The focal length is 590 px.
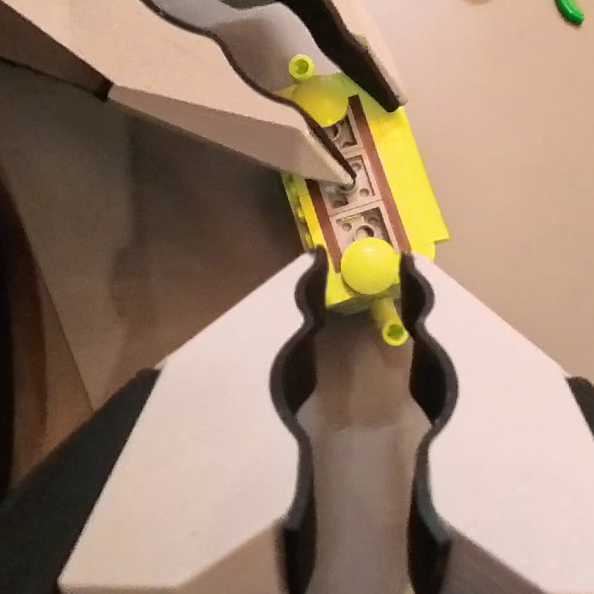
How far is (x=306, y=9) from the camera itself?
0.153 m

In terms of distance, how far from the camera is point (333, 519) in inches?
7.65

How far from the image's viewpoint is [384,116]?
0.170 m

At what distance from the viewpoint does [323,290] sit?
0.422 ft

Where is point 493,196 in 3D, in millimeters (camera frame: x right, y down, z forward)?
(71, -36, 203)

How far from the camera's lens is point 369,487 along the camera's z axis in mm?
194

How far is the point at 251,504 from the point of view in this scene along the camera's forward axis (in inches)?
2.89

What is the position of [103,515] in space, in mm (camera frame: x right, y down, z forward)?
(-23, 26, 74)

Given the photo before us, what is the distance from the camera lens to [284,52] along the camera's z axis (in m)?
0.219

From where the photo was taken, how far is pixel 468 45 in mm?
212

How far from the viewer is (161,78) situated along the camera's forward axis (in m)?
0.138

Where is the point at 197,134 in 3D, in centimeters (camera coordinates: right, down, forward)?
(-2.3, -3.9, 14.8)
